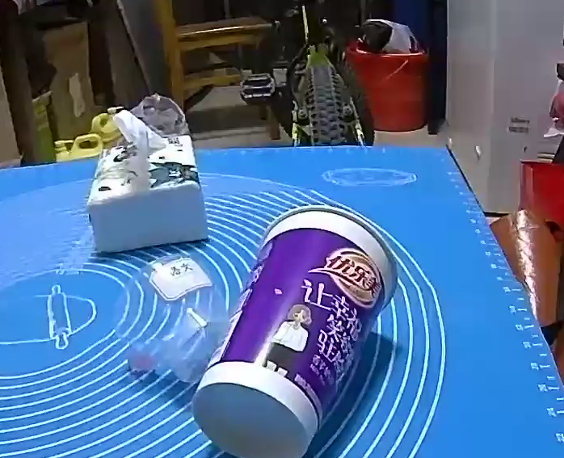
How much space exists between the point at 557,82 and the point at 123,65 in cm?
137.6

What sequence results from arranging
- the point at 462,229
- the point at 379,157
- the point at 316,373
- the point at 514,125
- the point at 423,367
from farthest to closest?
the point at 514,125, the point at 379,157, the point at 462,229, the point at 423,367, the point at 316,373

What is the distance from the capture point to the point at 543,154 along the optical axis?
53.20 inches

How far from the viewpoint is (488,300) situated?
368mm

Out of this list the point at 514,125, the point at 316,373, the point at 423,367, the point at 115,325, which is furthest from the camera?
the point at 514,125

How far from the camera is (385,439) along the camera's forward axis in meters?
0.263

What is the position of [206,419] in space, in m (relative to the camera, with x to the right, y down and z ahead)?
(-0.032, 0.080, 0.246)

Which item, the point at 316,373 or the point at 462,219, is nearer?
the point at 316,373

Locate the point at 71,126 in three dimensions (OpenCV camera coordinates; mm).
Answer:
(-592, -313, 1657)

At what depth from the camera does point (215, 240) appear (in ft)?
1.506

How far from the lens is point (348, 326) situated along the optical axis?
0.270 metres

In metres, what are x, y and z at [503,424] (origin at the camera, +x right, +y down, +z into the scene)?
(0.109, 0.089, 0.267)

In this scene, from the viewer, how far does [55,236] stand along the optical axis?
1.625 feet

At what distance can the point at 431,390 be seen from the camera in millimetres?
293

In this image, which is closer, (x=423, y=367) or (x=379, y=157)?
(x=423, y=367)

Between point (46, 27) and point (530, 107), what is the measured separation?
1229 millimetres

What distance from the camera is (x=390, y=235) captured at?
45.5 cm

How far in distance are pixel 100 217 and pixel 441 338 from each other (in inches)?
10.11

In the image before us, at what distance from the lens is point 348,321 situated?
271 mm

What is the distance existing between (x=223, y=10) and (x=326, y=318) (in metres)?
2.943

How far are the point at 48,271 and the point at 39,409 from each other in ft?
0.542

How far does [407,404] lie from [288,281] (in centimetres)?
8.6

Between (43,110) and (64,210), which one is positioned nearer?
(64,210)
